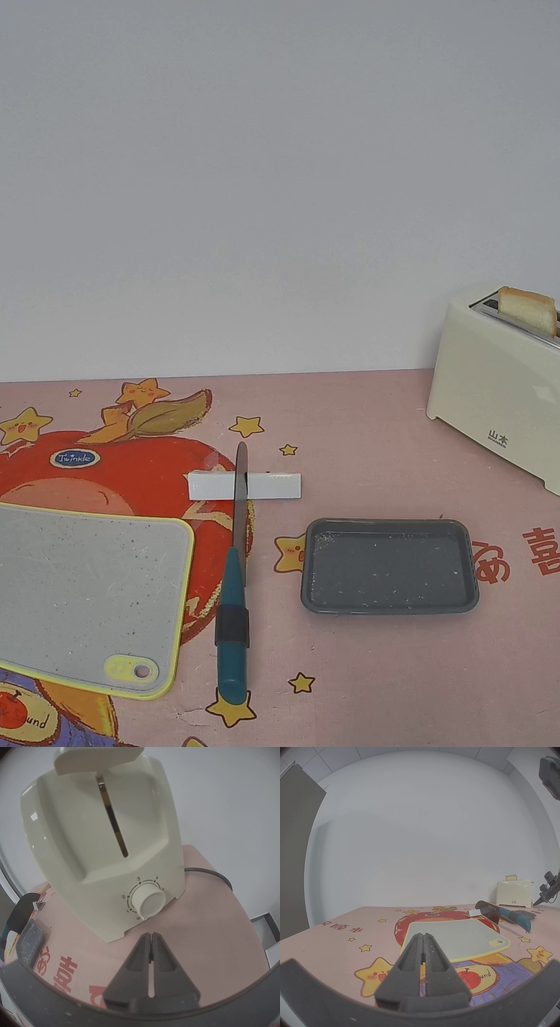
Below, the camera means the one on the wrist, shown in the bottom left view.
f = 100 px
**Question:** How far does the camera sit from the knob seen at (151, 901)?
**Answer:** In camera coordinates, the knob seen at (151, 901) has a depth of 3.1 in.

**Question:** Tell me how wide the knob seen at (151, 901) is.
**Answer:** Width-wise, the knob seen at (151, 901) comes in at 1.0 in.

